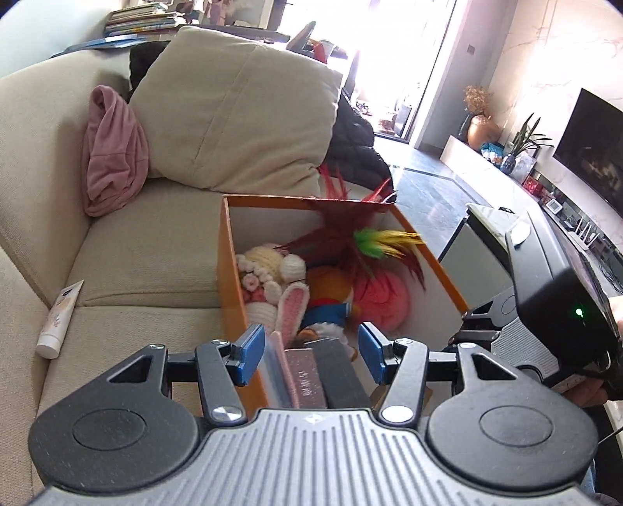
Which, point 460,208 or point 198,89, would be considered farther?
point 460,208

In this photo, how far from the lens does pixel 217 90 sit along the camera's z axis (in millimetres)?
451

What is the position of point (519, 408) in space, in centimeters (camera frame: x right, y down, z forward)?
(4.8, 3.5, 4.9)

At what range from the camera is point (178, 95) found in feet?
1.395

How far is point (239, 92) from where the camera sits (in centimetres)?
46.5

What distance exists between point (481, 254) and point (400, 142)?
2.274 meters

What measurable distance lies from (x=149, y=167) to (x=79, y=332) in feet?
0.961

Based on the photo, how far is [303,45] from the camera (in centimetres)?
121.8

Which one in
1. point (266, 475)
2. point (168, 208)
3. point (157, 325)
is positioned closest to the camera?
point (266, 475)

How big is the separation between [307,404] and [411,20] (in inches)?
123.16

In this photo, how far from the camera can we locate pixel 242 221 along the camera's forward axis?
0.968 feet

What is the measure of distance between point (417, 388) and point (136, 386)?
0.077 meters

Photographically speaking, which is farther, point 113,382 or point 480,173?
point 480,173

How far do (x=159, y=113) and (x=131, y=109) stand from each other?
56 mm

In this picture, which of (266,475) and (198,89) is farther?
(198,89)

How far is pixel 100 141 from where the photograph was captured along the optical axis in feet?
1.090

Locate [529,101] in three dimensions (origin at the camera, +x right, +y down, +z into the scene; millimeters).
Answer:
(1914, -1429, 1750)

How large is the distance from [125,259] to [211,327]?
0.522 ft

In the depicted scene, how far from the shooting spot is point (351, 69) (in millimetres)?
2055

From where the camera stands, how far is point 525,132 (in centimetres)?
182.6

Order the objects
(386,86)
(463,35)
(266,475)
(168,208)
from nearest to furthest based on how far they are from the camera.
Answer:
(266,475) < (168,208) < (463,35) < (386,86)

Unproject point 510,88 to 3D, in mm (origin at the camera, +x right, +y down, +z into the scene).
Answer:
(1847, -1627, 1897)

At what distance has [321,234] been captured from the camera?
31.6 cm
